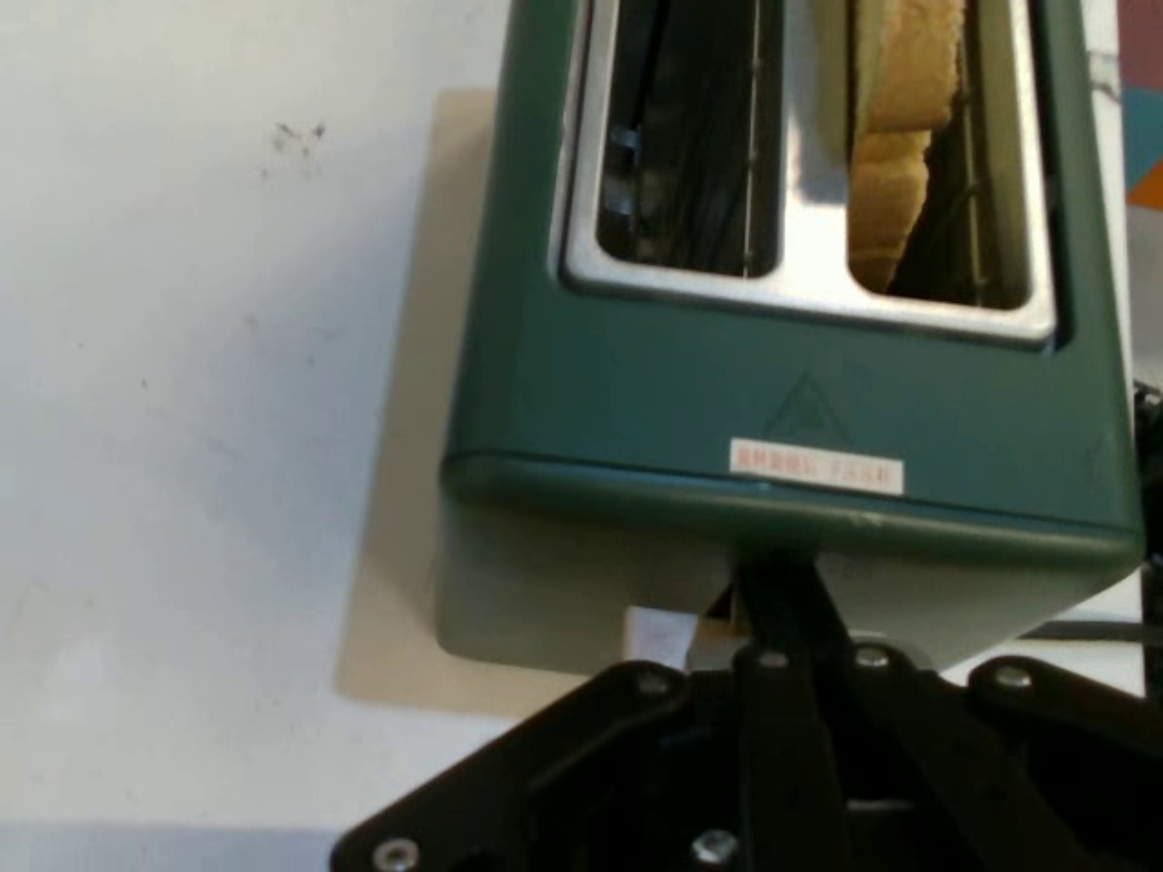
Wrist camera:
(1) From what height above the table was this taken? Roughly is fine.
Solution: about 33 cm
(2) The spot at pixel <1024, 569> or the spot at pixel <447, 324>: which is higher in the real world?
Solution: the spot at pixel <1024, 569>
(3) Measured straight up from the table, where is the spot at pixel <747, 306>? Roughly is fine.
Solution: about 16 cm
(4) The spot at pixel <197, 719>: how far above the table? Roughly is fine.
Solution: about 0 cm
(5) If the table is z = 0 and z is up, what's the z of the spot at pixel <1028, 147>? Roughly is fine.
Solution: about 16 cm
